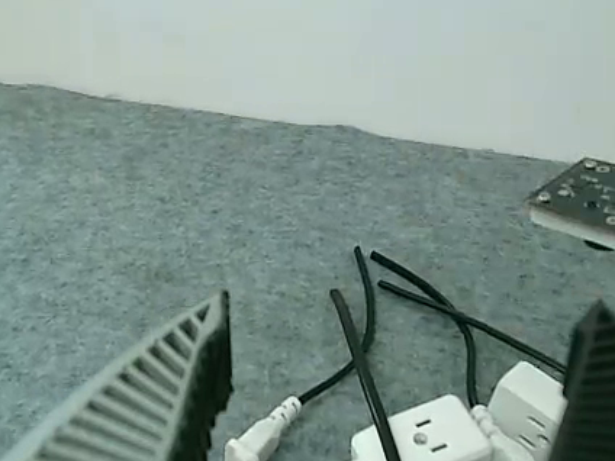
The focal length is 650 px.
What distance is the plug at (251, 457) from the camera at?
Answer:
0.269 m
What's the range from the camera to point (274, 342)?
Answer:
0.368 m
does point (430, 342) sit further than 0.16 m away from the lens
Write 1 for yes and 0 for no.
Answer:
1
